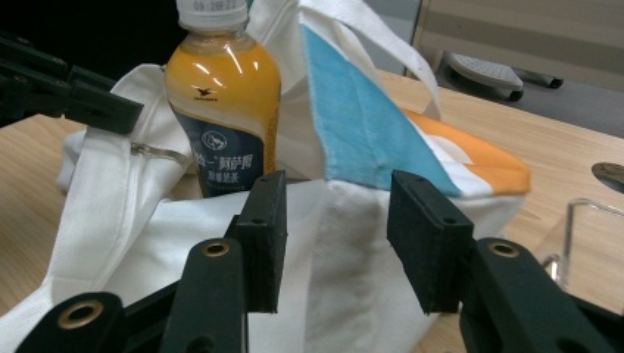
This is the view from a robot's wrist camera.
(1) How far apart are the surface at (234, 43) and the surface at (224, 138) in real space, point to point? Tell me briefly.
Solution: Somewhere around 2.0 inches.
(2) depth of the surface at (555, 309)
Tell me briefly.
Solution: The surface at (555, 309) sits about 2.1 inches away.
(3) Need to know if the surface at (583, 15) is further from the camera than the surface at (224, 138). Write 1 for yes and 0 for no.
Solution: 1
(4) Less than 20 inches from the camera: is that where the surface at (561, 33) is? Write 1 for yes and 0 for no.
Solution: 0
(5) How far does the camera sit from the surface at (261, 149)? Tell me briefly.
Solution: 7.5 inches.
(6) Checking: how far is the surface at (230, 18) from my camera right now? Tell me briefly.
Solution: Looks like 6.1 inches.
